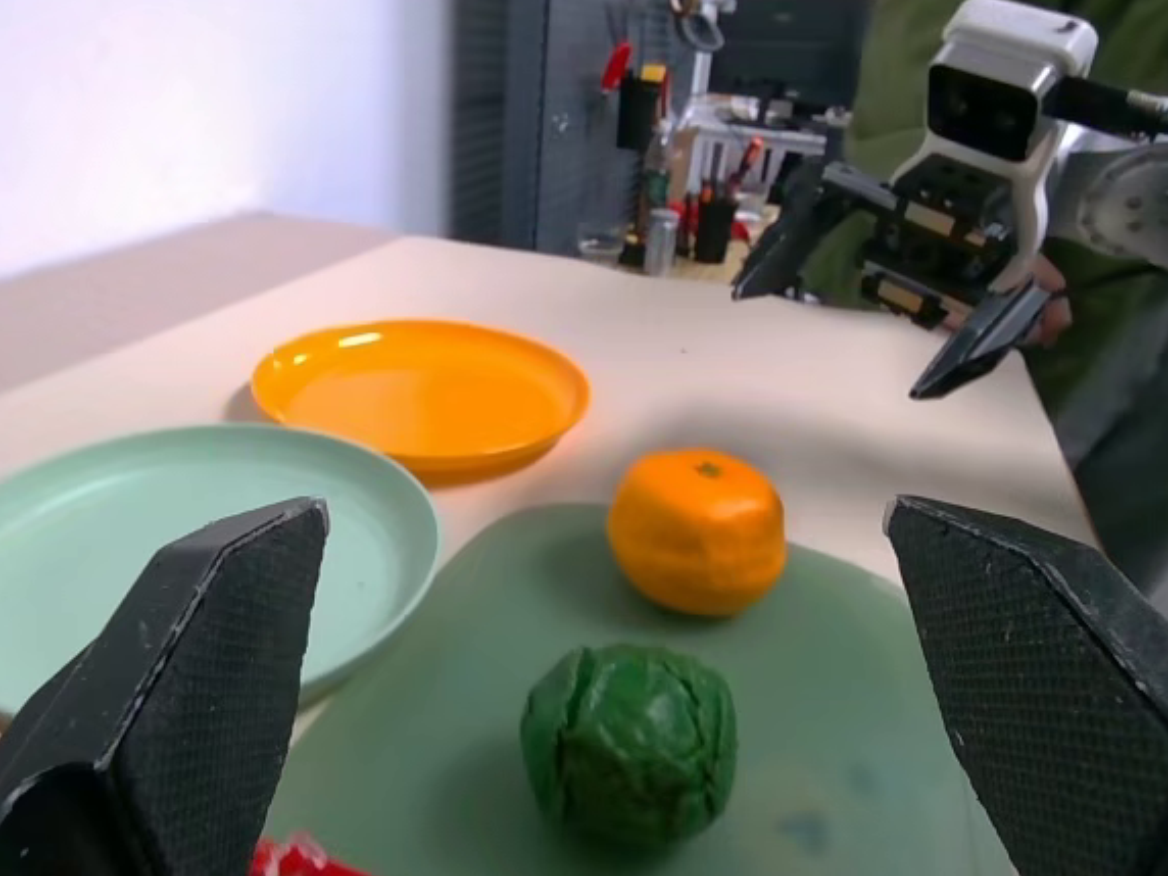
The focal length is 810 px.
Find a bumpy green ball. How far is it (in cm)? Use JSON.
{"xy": [627, 725], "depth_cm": 20.9}
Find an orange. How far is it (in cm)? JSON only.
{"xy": [695, 517], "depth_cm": 29.7}
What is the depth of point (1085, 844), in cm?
6.6
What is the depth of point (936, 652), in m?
0.091
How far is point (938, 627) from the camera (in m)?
0.091
